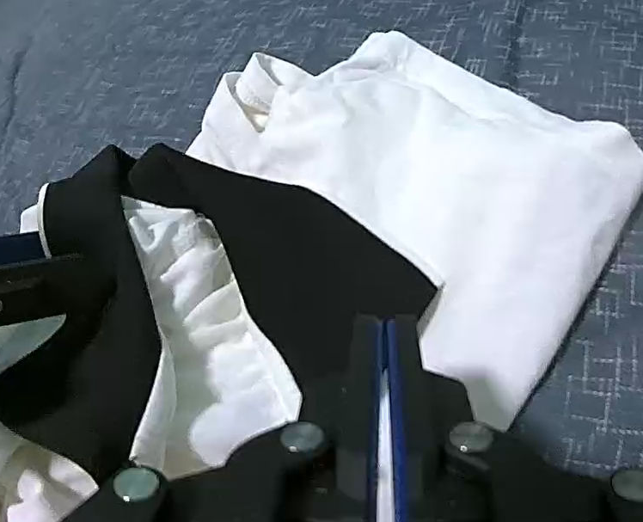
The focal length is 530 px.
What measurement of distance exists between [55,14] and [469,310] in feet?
1.79

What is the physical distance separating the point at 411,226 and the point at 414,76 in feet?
0.26

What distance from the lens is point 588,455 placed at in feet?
0.46

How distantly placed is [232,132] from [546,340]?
16.2cm

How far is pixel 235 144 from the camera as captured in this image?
0.23m

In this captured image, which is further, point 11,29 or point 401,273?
point 11,29

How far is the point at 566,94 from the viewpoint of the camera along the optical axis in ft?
0.66

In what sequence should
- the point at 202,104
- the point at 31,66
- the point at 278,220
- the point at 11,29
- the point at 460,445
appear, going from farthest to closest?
1. the point at 11,29
2. the point at 31,66
3. the point at 202,104
4. the point at 278,220
5. the point at 460,445

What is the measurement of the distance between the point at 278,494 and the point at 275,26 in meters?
0.28

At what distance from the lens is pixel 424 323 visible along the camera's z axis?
17.1 cm

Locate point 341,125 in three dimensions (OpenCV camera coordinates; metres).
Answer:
(0.008, -0.054, 0.208)

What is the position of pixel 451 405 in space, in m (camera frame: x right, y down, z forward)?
(0.024, 0.027, 0.094)

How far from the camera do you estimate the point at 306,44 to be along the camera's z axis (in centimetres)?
27.6

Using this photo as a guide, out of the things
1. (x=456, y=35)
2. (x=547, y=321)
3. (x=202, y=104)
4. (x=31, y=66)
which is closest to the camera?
(x=547, y=321)

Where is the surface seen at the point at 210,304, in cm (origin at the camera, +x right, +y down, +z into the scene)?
(-4.1, 1.6, 19.0)

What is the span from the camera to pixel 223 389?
17.3cm

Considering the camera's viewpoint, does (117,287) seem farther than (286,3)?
No

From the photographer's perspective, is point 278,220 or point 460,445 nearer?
point 460,445

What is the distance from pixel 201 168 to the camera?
0.21 metres

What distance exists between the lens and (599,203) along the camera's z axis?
0.16 metres

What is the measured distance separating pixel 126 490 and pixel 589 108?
209 millimetres

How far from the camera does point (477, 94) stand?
0.677ft

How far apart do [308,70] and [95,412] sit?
193 millimetres
